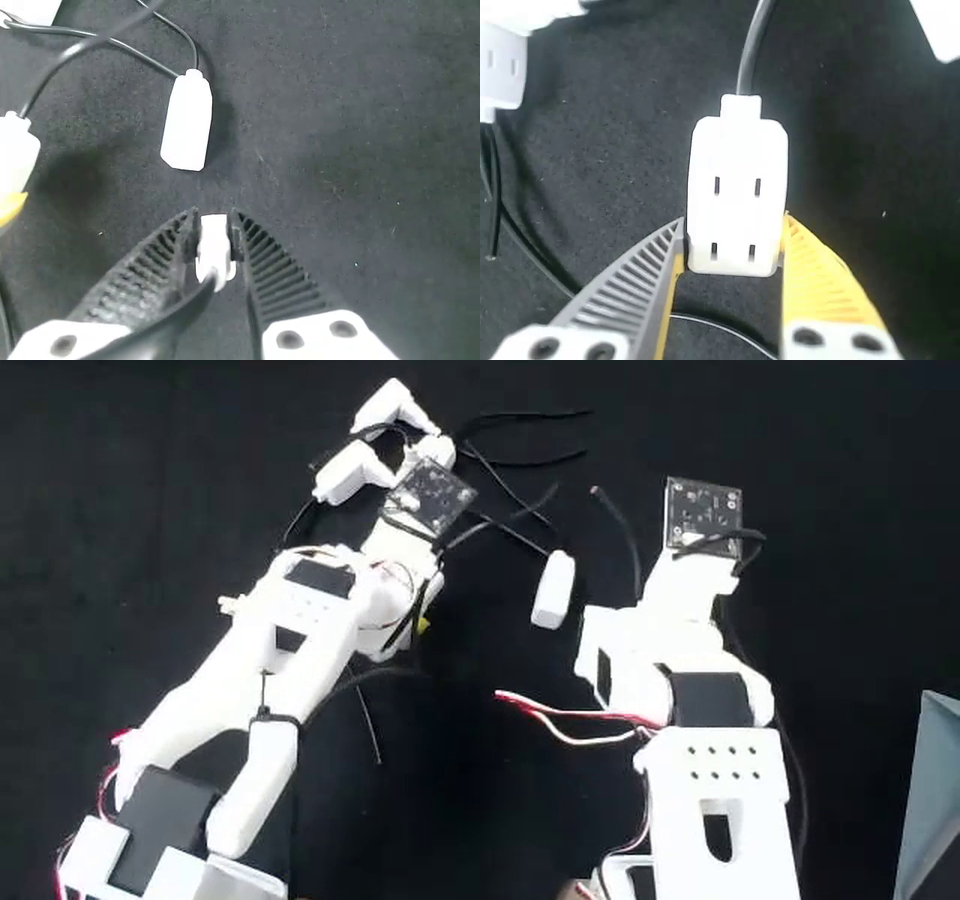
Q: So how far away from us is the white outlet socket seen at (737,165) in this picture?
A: about 10.7 centimeters
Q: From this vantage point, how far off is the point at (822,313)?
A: about 8.2 centimeters
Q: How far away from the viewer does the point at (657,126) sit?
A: about 15.2 centimeters
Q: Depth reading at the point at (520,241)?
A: about 16.4 centimeters
